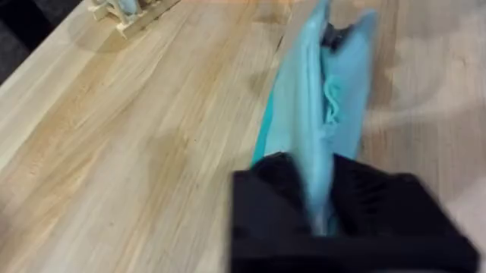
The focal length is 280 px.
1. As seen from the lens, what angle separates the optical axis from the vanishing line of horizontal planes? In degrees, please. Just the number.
59
